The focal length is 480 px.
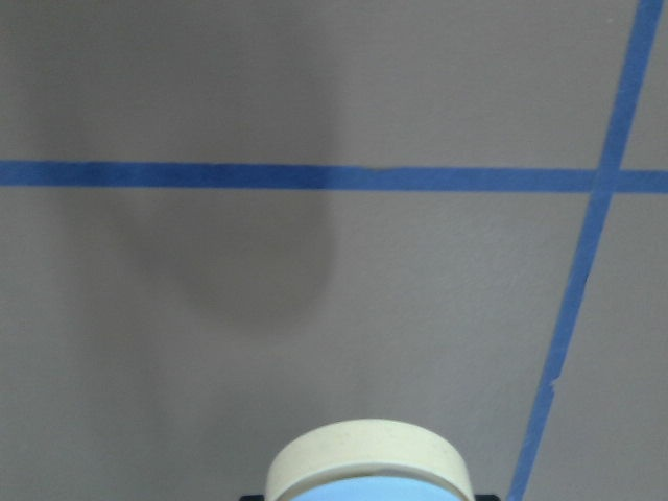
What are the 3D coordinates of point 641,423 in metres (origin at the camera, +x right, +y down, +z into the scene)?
(0.157, 0.087, 0.247)

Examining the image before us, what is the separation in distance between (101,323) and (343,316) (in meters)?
0.103

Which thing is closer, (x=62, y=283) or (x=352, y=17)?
(x=352, y=17)

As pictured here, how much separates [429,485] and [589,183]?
136mm

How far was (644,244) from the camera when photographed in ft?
0.675

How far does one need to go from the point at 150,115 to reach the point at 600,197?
7.00 inches

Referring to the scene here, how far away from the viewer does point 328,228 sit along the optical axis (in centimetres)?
19.5

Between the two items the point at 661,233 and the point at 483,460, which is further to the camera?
the point at 483,460

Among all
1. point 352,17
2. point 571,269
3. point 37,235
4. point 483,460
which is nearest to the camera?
point 352,17

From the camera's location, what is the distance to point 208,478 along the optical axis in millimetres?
245

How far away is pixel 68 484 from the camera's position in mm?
241

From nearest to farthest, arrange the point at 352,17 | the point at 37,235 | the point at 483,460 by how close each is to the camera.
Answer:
the point at 352,17 → the point at 37,235 → the point at 483,460

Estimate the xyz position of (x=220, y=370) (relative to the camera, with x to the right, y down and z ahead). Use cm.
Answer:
(-5.1, 5.3, 21.9)

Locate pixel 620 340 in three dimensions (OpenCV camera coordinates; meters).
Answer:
(0.133, 0.041, 0.225)

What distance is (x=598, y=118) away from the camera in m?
0.183

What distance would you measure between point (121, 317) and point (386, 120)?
0.136 metres

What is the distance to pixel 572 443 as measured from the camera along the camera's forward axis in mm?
250

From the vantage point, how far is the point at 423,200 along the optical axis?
192 millimetres

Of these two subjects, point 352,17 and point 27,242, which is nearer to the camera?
point 352,17

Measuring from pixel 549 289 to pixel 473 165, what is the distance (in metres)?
0.069

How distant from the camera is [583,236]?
20.4 centimetres

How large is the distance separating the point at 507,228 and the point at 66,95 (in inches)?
6.84

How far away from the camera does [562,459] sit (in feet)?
0.838
